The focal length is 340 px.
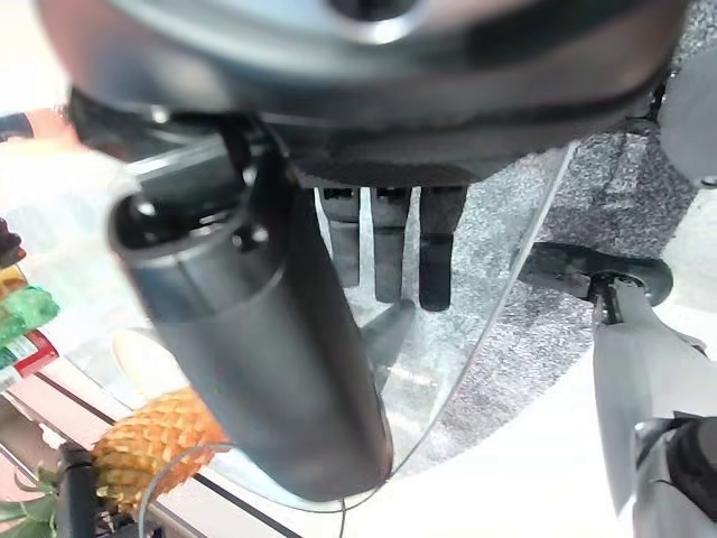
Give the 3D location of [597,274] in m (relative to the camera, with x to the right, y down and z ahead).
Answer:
(0.345, -0.010, 0.478)

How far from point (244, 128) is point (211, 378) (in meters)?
0.04

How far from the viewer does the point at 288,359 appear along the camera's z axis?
60 millimetres

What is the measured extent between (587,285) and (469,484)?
605mm

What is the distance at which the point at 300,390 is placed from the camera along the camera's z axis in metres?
0.07

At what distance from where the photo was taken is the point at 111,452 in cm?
27.7

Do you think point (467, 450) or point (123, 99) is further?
point (467, 450)

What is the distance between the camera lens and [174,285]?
0.05m

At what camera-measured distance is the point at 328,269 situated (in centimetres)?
6.6

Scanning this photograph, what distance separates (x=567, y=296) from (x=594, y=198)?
0.15m

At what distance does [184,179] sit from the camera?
48 millimetres

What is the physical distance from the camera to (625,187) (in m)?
0.45

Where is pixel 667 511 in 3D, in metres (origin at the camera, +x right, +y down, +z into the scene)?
(0.167, 0.123, 0.175)

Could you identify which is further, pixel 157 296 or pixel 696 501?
pixel 696 501

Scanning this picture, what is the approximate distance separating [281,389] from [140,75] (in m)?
0.05

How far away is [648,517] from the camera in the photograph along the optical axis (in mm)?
182

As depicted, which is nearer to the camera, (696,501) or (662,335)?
(696,501)

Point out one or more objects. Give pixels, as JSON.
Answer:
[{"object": "pineapple", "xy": [158, 443]}]
